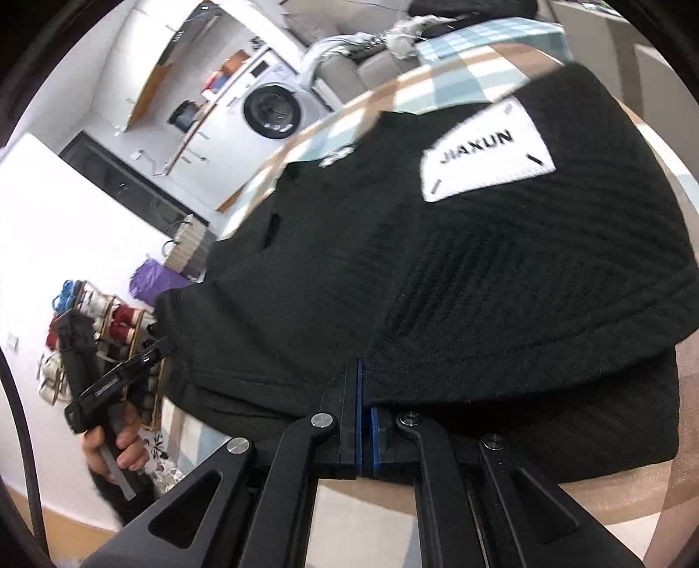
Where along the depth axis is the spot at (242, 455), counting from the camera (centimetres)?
6.2 cm

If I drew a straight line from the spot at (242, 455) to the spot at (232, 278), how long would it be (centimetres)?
29.9 cm

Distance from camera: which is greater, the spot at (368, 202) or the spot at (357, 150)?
the spot at (357, 150)

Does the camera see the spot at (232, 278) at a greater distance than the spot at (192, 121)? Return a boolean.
false

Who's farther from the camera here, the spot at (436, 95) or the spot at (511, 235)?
the spot at (436, 95)

